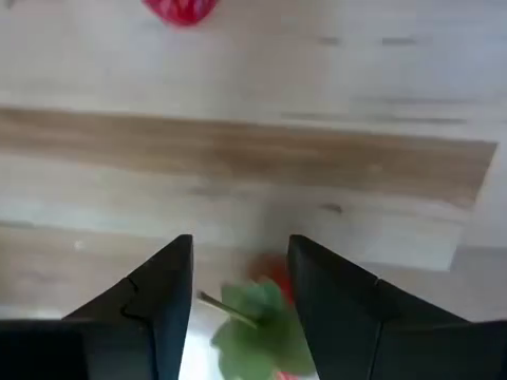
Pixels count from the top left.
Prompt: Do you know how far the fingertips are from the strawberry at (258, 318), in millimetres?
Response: 27 mm.

